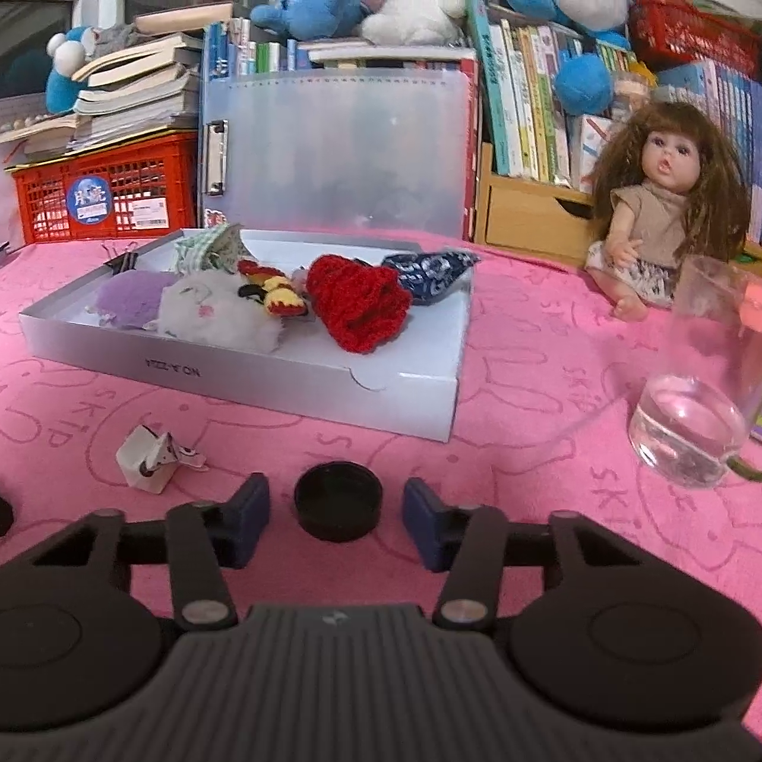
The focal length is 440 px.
Does the black cap stretch wider than 60 millimeters?
no
Estimate how far from the lens the doll is. Answer in a sentence.
I'd estimate 331 millimeters.
So which is further, the crumpled paper scrap or the silver box tray? Answer in a sentence.
The silver box tray is further away.
Need depth of the black cap from the camera. Tell me briefly.
Close to 157 millimeters.
